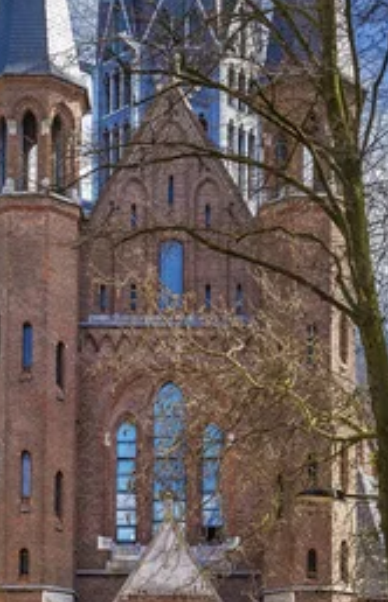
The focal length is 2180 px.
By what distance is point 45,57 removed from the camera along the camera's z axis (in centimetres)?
5575

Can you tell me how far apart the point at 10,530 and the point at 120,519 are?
3321 mm

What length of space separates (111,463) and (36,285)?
4.91m

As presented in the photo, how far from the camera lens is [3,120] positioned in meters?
55.8

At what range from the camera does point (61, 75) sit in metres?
54.9

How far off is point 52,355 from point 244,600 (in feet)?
25.9

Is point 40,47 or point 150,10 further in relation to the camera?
point 40,47

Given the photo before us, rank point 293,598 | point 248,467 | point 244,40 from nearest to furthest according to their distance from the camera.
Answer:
point 244,40 → point 248,467 → point 293,598

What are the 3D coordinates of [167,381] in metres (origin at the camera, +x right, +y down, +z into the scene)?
(-0.67, 2.01, 54.59)

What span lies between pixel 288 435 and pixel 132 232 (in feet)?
7.88

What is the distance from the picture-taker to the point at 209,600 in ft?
174

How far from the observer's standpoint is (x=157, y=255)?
56.0 metres

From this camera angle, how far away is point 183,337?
2466 centimetres

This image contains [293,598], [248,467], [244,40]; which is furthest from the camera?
[293,598]

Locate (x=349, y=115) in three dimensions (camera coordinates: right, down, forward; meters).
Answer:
(1.40, -1.68, 19.61)

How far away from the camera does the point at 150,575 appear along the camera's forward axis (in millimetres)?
53173

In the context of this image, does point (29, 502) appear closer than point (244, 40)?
No

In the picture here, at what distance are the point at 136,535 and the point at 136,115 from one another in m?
11.9

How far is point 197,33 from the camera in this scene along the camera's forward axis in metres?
19.9

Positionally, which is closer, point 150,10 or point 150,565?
point 150,10

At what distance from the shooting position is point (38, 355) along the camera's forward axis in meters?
53.8

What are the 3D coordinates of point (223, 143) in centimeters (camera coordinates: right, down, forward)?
(81, -436, 6007)

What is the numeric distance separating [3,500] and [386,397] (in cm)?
3556
